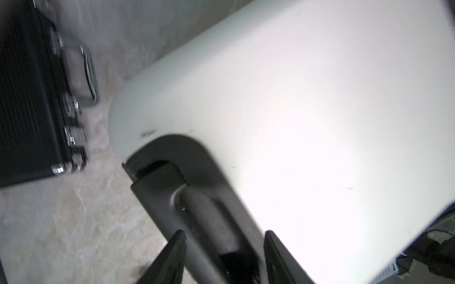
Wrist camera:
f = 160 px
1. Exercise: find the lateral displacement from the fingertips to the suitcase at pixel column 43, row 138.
25.9 centimeters left.
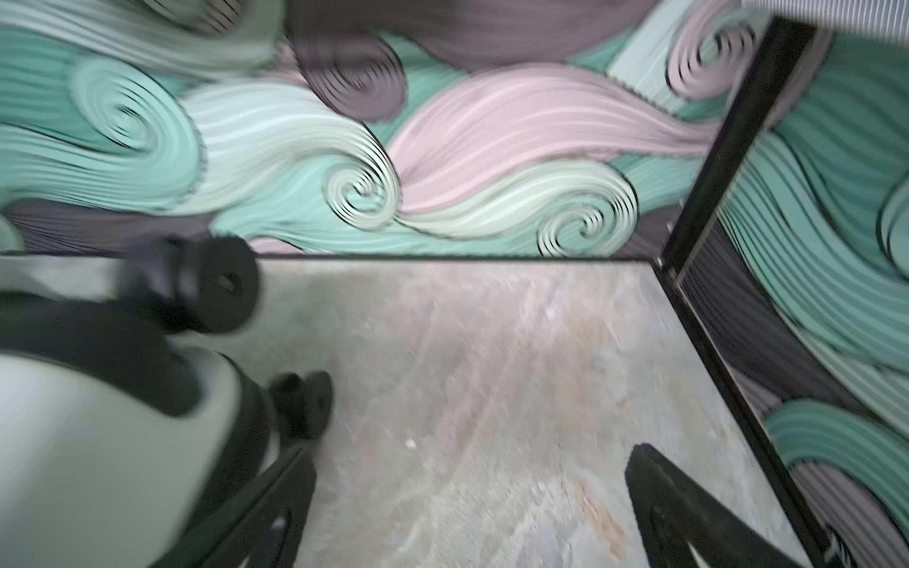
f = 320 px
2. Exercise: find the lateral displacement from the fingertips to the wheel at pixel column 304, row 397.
13.7 centimeters left.
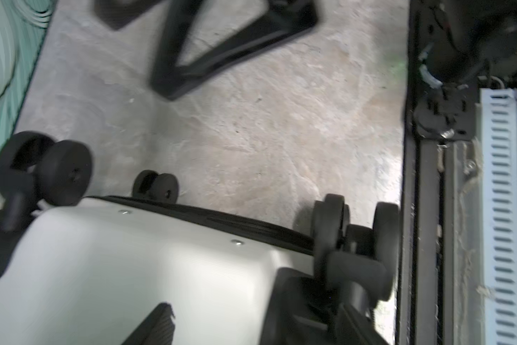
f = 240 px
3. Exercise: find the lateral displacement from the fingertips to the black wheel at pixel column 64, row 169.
16.2 centimeters left.
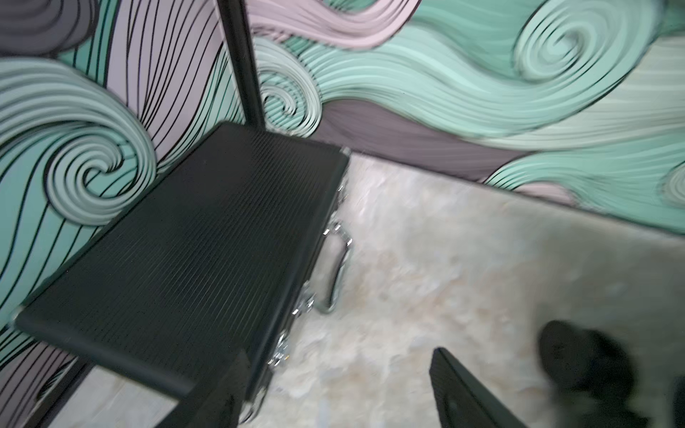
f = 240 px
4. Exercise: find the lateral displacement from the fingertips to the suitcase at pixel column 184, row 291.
13.1 centimeters left.
